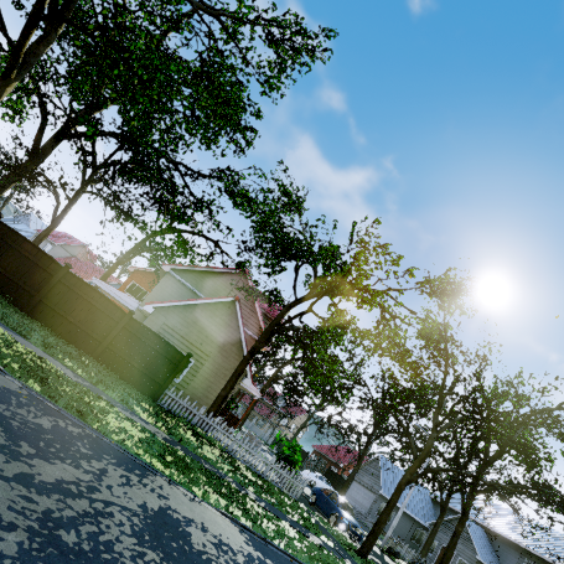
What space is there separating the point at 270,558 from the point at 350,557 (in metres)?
8.28

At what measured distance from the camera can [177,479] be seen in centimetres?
895

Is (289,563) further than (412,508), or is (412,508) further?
(412,508)

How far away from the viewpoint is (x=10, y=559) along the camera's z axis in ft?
10.9

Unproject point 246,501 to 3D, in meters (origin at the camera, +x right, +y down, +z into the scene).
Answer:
(-1.03, 6.30, 11.01)

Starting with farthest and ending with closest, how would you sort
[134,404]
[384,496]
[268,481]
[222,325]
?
1. [384,496]
2. [222,325]
3. [268,481]
4. [134,404]

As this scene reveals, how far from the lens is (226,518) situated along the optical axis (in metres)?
8.81

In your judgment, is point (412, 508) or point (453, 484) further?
point (412, 508)

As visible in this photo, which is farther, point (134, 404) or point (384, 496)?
point (384, 496)

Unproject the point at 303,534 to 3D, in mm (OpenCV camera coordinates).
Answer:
(678, 8209, 12374)

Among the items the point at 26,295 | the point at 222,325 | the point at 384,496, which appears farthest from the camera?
the point at 384,496

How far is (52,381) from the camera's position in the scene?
952 cm

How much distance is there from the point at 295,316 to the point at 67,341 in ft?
30.7

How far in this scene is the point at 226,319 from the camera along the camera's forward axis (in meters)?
21.8

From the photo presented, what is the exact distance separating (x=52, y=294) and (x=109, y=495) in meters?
12.3

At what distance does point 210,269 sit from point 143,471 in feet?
63.6

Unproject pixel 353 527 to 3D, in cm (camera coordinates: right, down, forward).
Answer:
(360, 1234, 1915)

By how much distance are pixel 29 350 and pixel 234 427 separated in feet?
57.9

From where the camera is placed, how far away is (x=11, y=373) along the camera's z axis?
830 cm

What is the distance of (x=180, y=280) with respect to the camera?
2619 cm

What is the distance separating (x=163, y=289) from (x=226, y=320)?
6350mm

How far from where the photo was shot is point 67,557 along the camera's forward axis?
3831 mm

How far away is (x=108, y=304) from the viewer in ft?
53.9
